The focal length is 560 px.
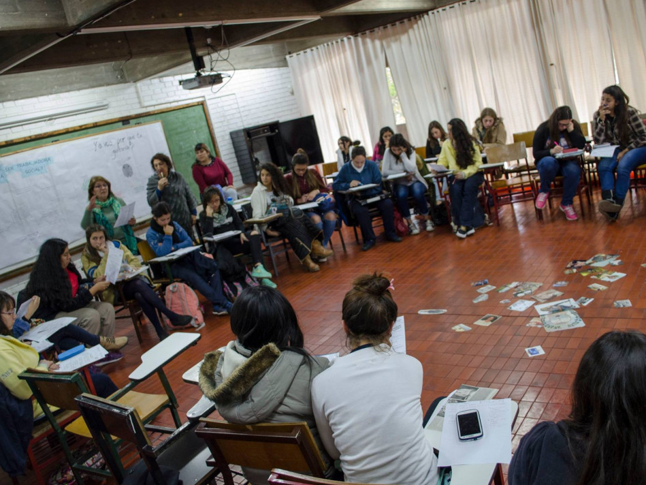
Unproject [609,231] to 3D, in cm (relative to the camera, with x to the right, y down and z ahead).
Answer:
(294, -12, 570)

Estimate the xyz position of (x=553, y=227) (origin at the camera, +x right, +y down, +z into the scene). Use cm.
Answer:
(261, -17, 633)

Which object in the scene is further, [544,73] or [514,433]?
[544,73]

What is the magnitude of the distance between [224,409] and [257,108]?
953 cm

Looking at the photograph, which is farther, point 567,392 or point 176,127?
point 176,127

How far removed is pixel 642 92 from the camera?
24.4ft

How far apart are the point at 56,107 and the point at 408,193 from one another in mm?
5256

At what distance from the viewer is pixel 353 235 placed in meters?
8.53

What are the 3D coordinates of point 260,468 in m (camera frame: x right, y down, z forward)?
(-0.23, 0.82, 2.05)

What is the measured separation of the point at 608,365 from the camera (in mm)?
1295

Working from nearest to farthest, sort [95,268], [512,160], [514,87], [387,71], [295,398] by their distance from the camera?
[295,398]
[95,268]
[512,160]
[514,87]
[387,71]

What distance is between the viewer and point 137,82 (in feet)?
30.4

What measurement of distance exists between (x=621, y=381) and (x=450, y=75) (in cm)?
860

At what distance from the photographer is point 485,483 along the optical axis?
5.49 feet

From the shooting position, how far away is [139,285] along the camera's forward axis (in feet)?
18.6

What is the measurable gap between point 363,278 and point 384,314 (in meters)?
0.38

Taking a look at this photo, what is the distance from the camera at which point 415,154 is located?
762 centimetres

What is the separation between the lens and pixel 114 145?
8776 mm

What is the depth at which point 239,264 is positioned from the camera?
6.48 m

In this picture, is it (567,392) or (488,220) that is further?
(488,220)

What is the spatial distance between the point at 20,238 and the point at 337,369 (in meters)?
7.13

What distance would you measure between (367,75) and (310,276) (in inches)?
197

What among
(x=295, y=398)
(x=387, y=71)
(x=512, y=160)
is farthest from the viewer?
(x=387, y=71)
